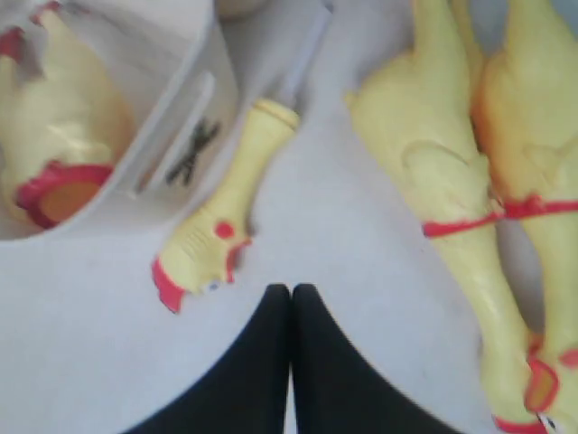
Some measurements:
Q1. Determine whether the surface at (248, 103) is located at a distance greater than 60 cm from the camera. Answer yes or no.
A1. no

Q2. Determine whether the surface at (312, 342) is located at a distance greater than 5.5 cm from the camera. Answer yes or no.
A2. yes

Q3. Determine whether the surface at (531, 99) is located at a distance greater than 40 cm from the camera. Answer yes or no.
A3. no

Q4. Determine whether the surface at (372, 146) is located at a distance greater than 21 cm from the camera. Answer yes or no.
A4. yes

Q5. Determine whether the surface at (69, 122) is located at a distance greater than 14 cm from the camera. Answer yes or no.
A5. yes

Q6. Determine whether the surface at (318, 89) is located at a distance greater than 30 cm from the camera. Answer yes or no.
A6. yes

